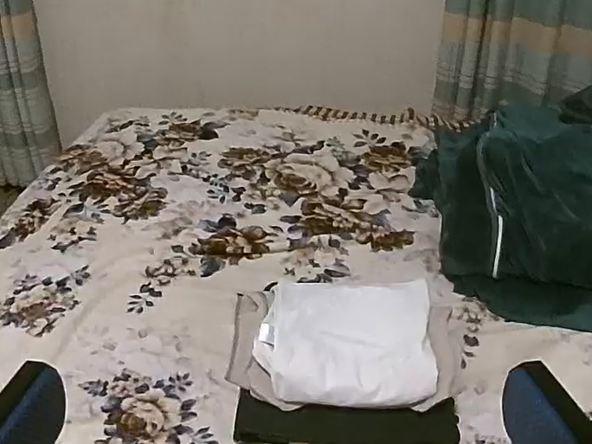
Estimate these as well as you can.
With respect to the picture, does the small white garment at pixel [332, 342] head down or up to reach the dark garment at pixel [409, 436]?
down
Is the small white garment at pixel [332, 342] slimmer than 16 centimeters? Reply YES or NO.
NO.
Horizontally speaking, does the dark garment at pixel [409, 436] need to move left or right to be in the middle of the image?
left
